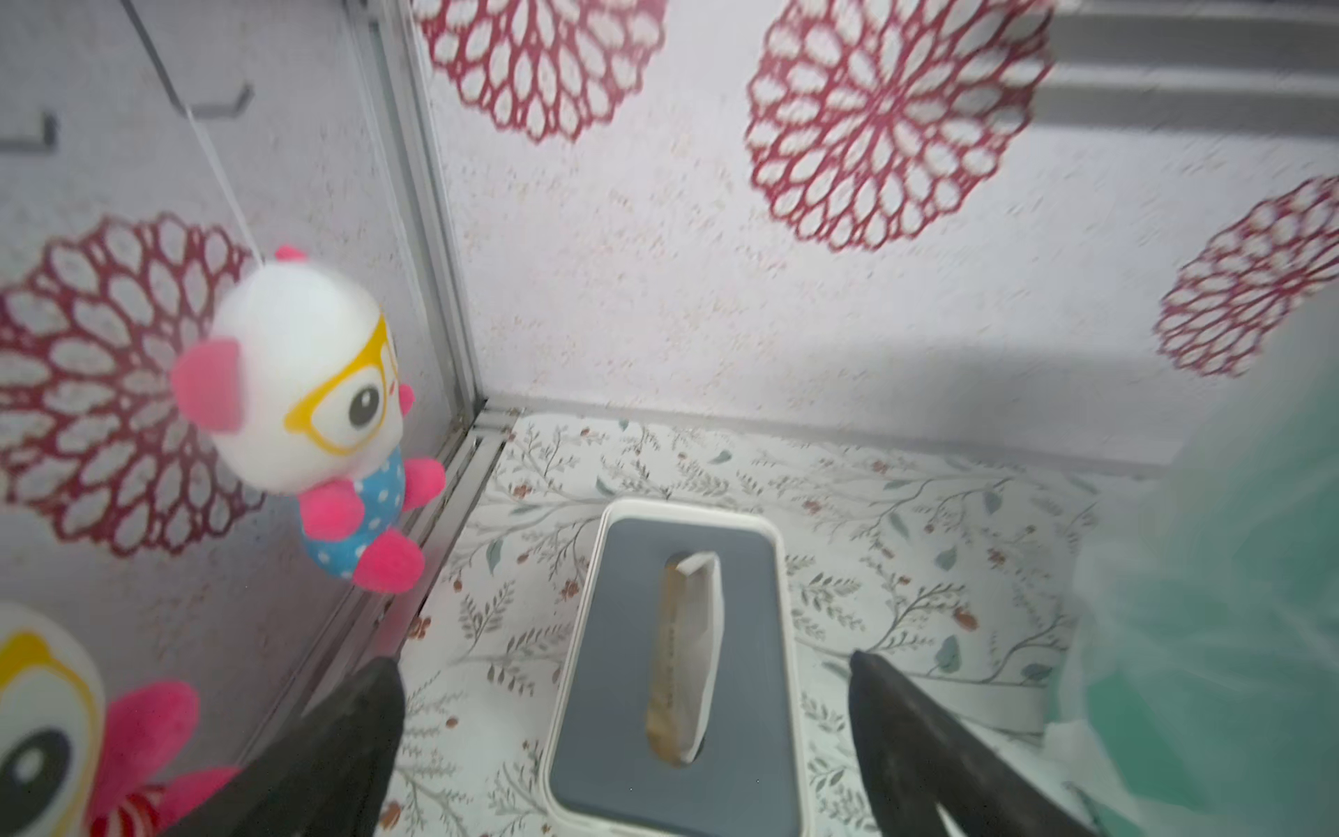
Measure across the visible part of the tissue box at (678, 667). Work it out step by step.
Actual size ≈ 12.2 cm
Edges: (563, 667), (795, 667)
Size in pixels = 795 - 563 = 232 px
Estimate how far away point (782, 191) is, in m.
0.38
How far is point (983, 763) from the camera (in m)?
0.06
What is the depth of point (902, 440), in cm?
48.6
